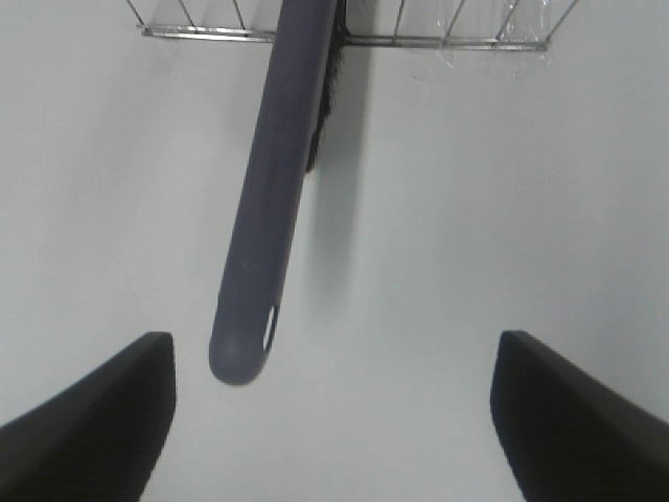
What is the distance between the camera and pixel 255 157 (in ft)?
0.82

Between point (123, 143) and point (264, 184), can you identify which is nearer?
point (264, 184)

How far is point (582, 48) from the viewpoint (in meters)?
0.39

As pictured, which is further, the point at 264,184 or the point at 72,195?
the point at 72,195

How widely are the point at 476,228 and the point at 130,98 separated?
267mm

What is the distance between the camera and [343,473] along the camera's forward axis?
359mm

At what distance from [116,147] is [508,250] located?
291mm

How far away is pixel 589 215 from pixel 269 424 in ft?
0.88

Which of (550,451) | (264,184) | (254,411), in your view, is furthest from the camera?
(254,411)

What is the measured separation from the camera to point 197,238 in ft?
1.23

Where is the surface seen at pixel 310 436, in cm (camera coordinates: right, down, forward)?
(-1.6, 14.0, 36.1)

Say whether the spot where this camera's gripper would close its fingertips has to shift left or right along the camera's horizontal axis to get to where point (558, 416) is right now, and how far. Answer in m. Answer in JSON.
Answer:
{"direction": "right", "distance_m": 0.039}

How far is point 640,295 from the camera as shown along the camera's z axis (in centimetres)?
37.1

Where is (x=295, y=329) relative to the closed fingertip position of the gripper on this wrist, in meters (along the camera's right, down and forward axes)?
(-0.028, 0.037, 0.247)

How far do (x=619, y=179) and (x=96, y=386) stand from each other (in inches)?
15.12

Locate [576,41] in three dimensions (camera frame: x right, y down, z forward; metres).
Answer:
(0.179, -0.142, 0.391)

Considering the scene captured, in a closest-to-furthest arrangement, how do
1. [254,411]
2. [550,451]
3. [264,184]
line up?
[550,451]
[264,184]
[254,411]

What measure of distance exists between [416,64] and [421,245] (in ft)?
0.44

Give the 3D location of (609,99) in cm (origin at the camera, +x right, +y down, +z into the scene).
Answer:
(20.1, -9.7, 38.6)

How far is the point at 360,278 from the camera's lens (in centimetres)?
37.1

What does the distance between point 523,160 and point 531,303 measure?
0.10 metres

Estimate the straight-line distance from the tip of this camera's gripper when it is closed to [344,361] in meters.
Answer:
0.25

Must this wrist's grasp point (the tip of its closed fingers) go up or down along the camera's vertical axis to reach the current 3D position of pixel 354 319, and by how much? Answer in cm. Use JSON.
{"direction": "down", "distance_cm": 3.0}

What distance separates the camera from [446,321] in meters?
0.37

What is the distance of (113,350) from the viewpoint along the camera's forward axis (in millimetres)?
366

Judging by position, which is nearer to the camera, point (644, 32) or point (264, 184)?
point (264, 184)

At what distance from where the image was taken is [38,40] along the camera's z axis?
38.7 cm
